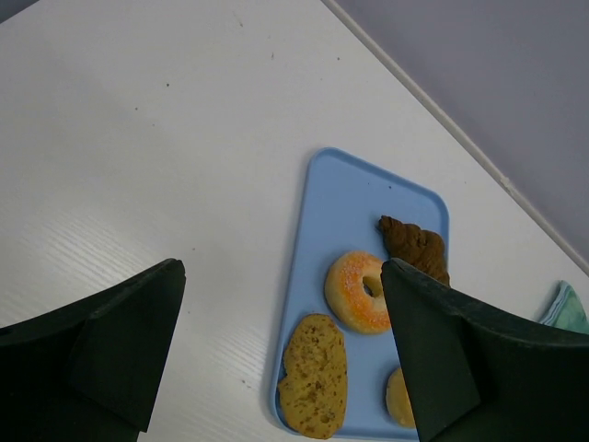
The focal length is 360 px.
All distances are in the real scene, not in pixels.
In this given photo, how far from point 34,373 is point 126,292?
38mm

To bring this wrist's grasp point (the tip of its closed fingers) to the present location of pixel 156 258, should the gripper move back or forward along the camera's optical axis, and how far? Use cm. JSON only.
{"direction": "forward", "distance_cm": 16.6}

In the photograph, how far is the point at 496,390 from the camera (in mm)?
67

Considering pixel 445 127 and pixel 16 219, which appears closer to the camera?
pixel 16 219

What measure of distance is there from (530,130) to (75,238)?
59.1 cm

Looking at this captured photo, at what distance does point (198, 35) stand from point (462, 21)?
33.1cm

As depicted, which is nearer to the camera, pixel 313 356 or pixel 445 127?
pixel 313 356

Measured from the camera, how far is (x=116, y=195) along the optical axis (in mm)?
312

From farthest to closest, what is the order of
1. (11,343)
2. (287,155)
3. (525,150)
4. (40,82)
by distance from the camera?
(525,150), (287,155), (40,82), (11,343)

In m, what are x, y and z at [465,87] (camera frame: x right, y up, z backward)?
(0.246, 0.203, -0.522)

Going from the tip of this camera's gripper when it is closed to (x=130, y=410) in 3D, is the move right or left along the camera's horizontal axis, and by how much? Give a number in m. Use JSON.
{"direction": "left", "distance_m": 0.042}

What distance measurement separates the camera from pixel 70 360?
0.075 meters

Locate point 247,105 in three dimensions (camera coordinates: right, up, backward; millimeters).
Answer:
(-55, 132, -393)

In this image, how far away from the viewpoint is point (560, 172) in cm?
55.0

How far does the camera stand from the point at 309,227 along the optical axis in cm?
39.3

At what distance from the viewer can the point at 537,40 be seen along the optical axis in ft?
1.417

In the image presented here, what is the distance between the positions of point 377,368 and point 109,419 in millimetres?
351

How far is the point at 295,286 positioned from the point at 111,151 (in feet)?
0.702

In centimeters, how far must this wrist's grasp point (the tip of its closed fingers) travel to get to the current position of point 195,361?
20.7

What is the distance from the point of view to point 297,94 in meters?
0.430

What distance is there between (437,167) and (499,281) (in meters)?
0.192

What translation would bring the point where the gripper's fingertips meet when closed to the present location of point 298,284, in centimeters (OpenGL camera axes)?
(0.7, -4.4, -22.1)

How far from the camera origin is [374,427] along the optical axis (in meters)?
0.377

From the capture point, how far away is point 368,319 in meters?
0.363

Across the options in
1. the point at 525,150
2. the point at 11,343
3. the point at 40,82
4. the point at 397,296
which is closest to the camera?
the point at 11,343

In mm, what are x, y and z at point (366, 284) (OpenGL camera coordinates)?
(74, -62, -385)
